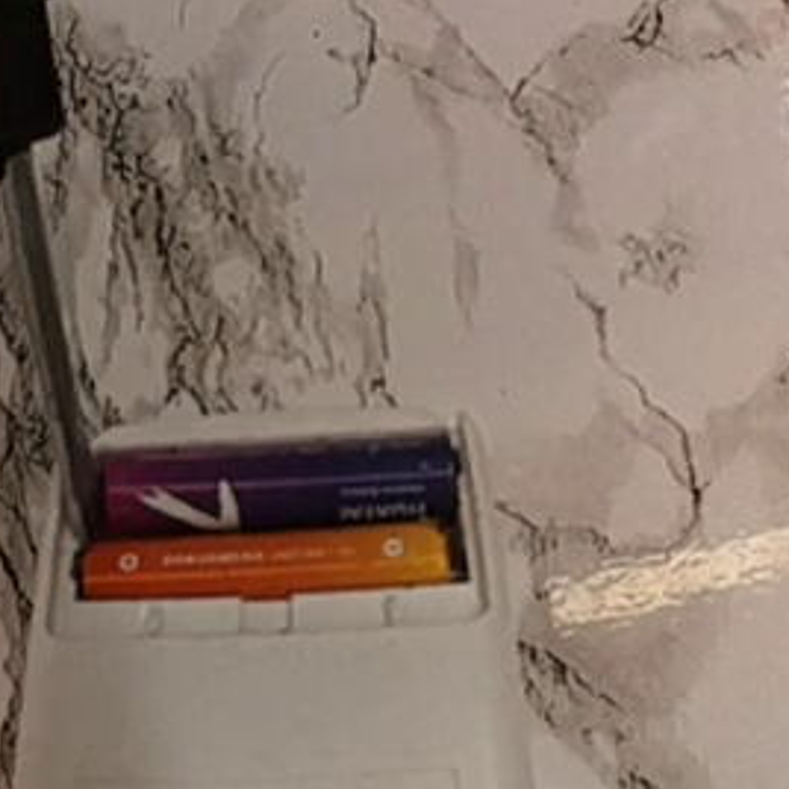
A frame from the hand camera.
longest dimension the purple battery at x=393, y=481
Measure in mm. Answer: approx. 43mm
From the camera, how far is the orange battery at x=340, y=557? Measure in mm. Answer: approx. 112mm
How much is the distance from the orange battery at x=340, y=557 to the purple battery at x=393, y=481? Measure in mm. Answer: approx. 12mm
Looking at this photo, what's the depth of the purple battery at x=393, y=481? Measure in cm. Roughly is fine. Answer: approx. 12cm
